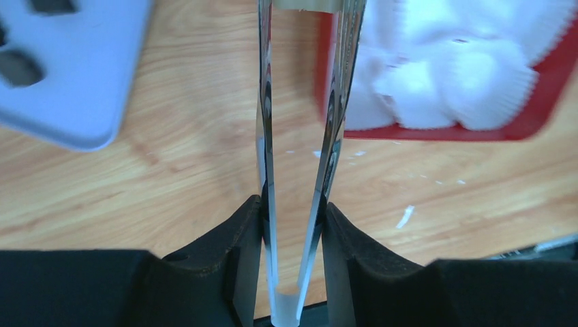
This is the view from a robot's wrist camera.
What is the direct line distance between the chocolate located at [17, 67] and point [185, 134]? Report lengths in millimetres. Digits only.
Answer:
127
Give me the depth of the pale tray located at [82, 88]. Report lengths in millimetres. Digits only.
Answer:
244
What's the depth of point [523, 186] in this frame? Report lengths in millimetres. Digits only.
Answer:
337
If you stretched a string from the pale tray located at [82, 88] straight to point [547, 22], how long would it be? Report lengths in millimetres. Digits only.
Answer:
379
